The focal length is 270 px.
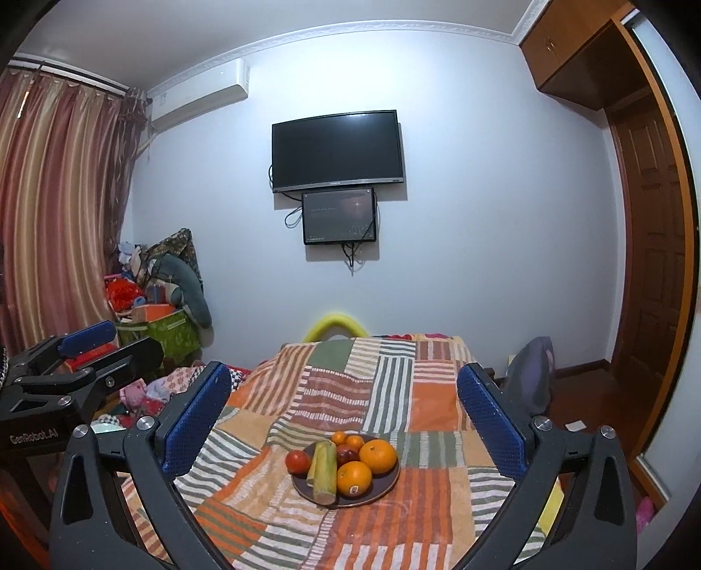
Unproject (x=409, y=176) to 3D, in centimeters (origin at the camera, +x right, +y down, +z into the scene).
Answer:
(37.2, -63.0, 137.6)

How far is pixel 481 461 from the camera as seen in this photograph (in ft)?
1.24

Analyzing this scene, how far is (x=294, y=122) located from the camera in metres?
1.33

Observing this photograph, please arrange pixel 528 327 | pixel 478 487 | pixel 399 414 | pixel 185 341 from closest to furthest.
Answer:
1. pixel 478 487
2. pixel 399 414
3. pixel 528 327
4. pixel 185 341

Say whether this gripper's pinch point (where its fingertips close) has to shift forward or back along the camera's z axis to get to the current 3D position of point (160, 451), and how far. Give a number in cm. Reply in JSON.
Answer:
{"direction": "back", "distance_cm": 6.6}

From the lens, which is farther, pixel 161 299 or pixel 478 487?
pixel 161 299

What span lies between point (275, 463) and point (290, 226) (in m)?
1.31

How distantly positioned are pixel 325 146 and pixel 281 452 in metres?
1.42

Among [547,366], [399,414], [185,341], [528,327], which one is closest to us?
[399,414]

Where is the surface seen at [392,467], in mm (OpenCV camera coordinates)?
(86, 304, 391)

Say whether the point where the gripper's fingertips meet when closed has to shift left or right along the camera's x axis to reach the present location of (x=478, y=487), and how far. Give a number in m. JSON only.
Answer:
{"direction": "right", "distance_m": 0.222}

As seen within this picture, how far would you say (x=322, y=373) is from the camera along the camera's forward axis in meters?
0.71

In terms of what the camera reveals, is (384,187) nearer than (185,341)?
Yes

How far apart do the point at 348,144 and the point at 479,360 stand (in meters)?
1.49

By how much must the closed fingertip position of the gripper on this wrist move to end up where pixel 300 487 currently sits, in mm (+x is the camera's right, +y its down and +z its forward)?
(-71, 296, 239)

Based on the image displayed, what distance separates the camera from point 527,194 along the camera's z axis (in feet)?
4.19

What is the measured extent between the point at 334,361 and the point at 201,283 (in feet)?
4.32

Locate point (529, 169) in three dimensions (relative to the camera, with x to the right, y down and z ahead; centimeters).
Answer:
(115.0, -74.4, 124.2)

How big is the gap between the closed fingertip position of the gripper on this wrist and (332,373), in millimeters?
614

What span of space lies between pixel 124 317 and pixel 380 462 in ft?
5.62

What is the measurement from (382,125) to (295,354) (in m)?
1.25

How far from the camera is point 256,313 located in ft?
5.40

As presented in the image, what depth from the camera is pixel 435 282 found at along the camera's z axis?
1.46 m

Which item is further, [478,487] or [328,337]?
[328,337]

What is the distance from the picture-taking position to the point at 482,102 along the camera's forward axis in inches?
47.47

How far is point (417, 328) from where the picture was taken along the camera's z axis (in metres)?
1.52

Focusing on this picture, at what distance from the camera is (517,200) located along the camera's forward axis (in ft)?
4.25
